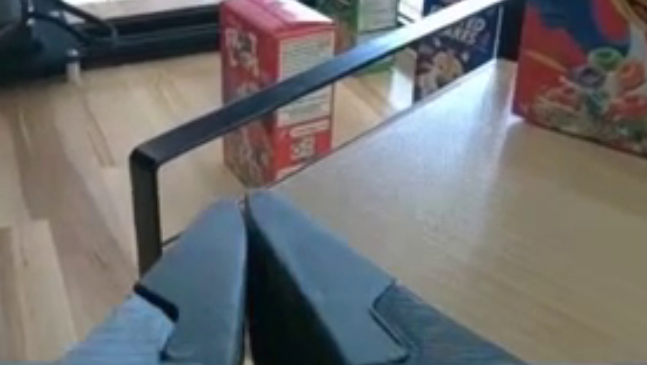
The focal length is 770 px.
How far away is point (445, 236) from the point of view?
0.24 metres

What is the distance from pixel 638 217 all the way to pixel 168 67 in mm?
502

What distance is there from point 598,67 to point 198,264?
0.735 ft

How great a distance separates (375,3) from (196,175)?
235 mm

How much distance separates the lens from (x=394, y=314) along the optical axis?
0.07 meters

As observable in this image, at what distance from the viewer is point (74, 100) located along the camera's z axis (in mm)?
615

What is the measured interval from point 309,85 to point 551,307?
3.51 inches

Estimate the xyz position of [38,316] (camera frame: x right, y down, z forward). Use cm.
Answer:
(-15.2, 7.3, 40.0)

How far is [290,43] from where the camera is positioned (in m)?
0.45

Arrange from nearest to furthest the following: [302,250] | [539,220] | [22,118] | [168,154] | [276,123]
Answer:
[302,250] → [168,154] → [539,220] → [276,123] → [22,118]

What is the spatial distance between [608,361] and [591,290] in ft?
0.08

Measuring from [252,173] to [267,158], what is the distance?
0.03 metres

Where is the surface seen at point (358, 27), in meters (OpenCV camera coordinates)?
(0.028, -0.133, 0.661)

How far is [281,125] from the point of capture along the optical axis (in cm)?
46.6

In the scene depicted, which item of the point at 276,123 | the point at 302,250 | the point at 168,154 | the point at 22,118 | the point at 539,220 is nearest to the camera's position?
the point at 302,250

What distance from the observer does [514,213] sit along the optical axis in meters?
0.25

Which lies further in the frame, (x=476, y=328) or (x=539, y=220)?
(x=539, y=220)

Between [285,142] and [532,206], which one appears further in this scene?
[285,142]

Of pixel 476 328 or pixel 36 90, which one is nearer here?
pixel 476 328

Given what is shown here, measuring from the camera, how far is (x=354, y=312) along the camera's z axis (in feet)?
0.24

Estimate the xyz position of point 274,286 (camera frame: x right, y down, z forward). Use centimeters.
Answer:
(-0.6, 1.1, 8.4)

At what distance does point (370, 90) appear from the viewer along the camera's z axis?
2.156 ft

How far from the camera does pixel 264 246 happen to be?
86 millimetres
